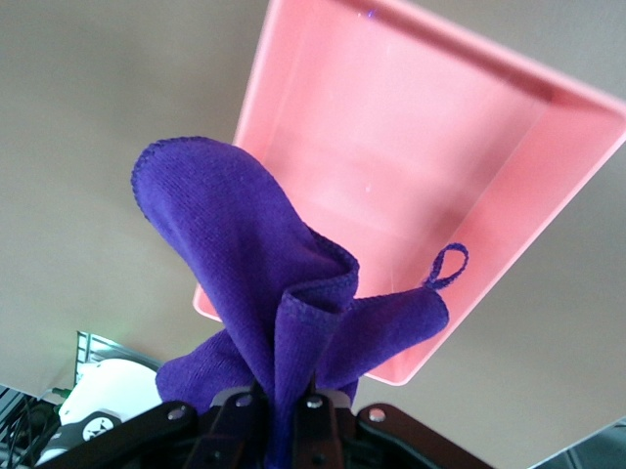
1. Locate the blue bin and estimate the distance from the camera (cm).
No blue bin in view
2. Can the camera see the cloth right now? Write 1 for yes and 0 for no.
1
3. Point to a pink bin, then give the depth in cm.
(411, 128), 35.3 centimeters
